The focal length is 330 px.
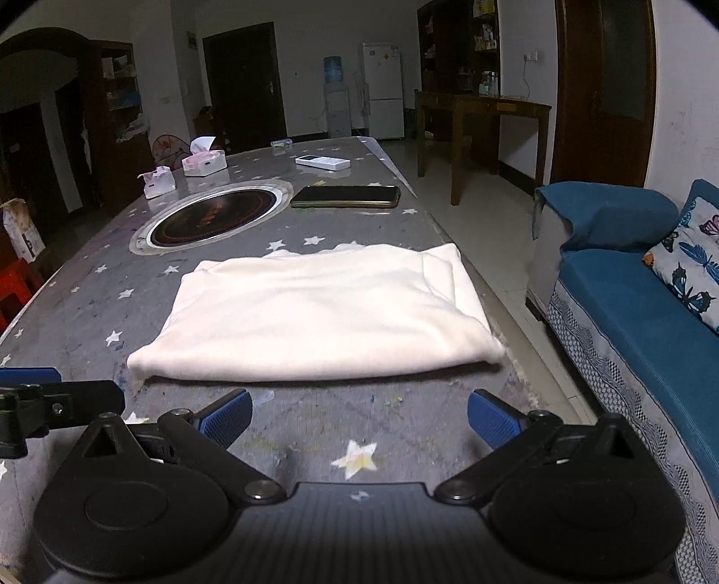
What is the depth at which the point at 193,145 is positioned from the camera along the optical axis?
813 mm

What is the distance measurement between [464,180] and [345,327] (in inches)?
112.50

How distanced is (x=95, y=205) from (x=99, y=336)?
15.023ft

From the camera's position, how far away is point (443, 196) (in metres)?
2.40

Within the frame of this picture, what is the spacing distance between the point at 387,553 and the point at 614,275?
44.00 inches

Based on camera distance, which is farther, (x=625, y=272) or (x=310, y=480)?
(x=625, y=272)

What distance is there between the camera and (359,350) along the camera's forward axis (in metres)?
0.22

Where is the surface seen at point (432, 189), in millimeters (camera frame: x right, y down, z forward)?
(596, -980, 2523)

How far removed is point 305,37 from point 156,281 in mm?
4942

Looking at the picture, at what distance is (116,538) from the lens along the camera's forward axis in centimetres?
3.3

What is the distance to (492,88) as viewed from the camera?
6.992ft

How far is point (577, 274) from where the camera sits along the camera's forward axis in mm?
854

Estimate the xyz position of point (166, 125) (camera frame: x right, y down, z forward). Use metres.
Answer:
(-2.434, -2.342, 3.219)

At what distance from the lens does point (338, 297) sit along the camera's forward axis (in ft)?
0.87

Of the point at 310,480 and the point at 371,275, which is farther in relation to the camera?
the point at 371,275

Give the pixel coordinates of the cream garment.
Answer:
[315, 310]

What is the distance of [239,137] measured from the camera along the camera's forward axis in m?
4.20

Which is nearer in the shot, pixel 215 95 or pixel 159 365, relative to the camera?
pixel 159 365
